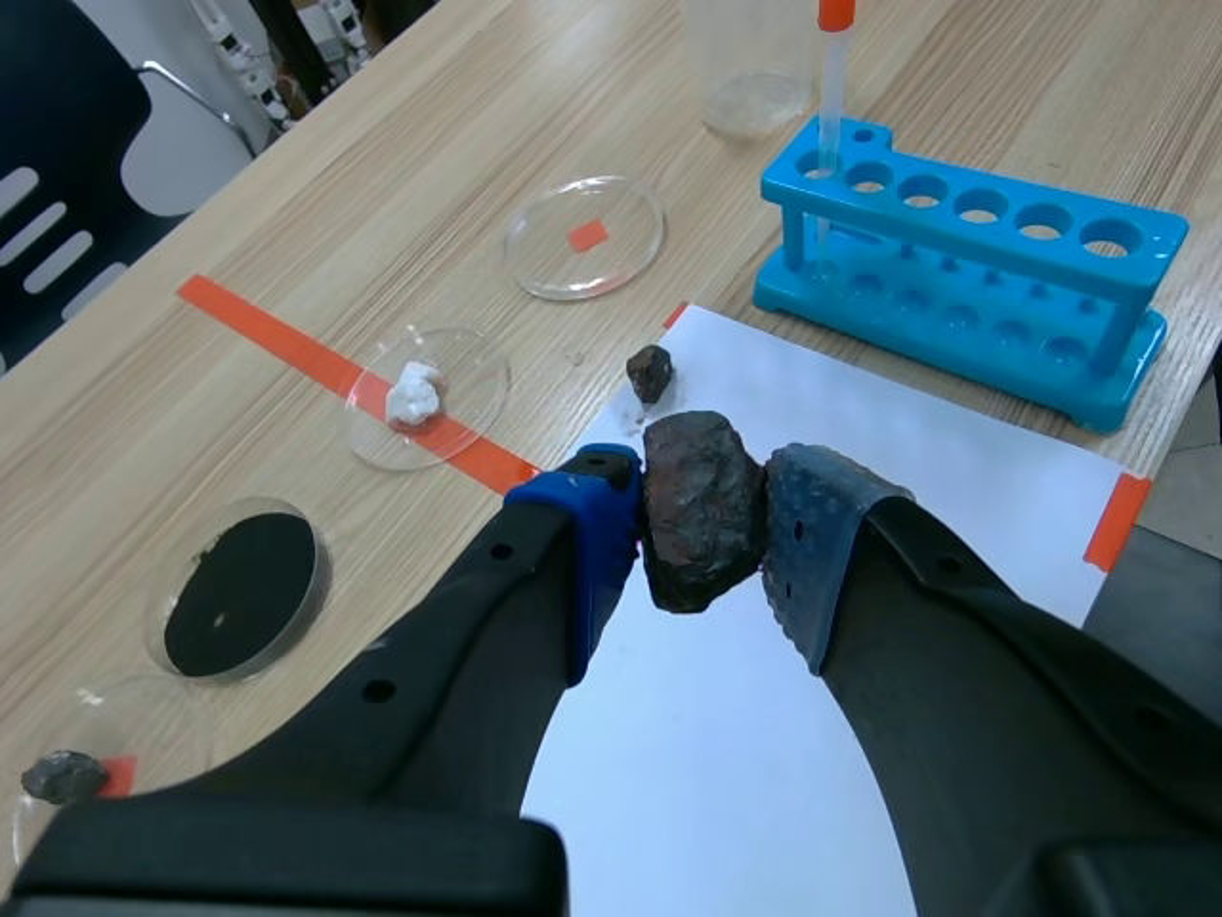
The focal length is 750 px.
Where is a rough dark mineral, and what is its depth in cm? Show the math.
Location: (707, 507)
Edges: (704, 411), (704, 608)
Size in pixels = 608 - 411 = 197 px
Actual size ≈ 3.7 cm
Distance from the camera = focal length * actual size / size in pixels = 750 * 3.7 / 197 = 14.1 cm
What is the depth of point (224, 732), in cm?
31.7
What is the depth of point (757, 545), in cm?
13.7
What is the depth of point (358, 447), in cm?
38.3
